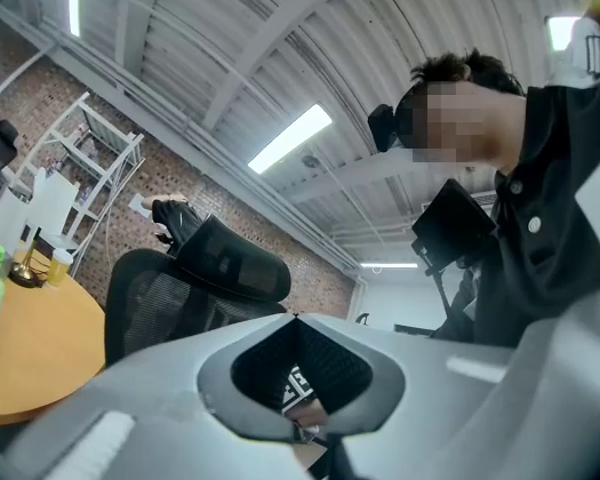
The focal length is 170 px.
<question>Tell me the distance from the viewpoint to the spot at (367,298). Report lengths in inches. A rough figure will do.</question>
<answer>171 in</answer>
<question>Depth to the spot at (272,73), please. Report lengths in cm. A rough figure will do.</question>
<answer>129 cm</answer>
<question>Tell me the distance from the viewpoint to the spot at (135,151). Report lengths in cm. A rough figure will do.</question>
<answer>134 cm</answer>
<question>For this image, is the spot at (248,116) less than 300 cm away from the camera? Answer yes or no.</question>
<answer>yes</answer>
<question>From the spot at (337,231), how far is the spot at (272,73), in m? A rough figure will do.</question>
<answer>2.87 m</answer>
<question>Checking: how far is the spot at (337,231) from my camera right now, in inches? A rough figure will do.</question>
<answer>138 in</answer>
